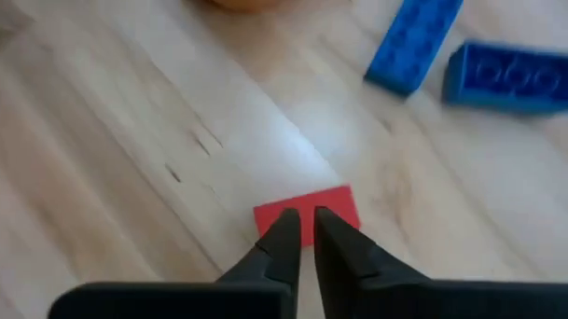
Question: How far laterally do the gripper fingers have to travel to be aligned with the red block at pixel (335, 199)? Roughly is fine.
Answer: 3 centimetres right.

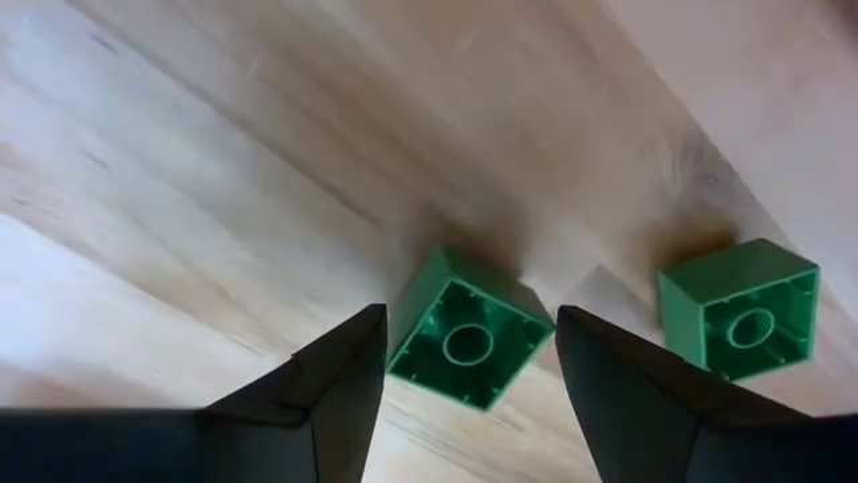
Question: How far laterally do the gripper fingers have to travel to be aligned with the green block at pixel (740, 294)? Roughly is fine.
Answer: 7 centimetres right.

